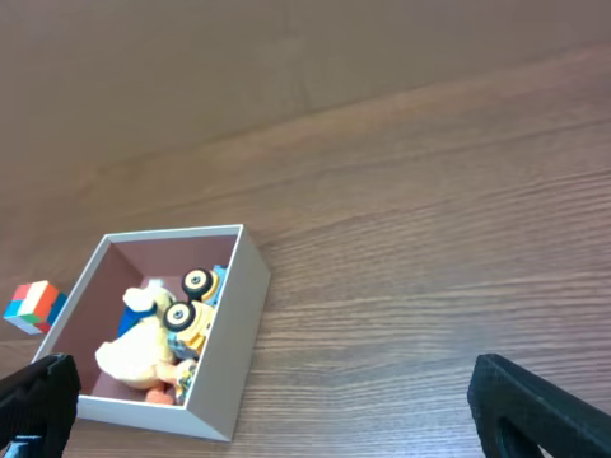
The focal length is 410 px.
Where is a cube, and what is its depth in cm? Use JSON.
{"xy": [37, 300], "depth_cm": 53.4}
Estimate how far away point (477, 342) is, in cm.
36.5
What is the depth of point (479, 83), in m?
0.602
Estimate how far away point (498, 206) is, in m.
0.452
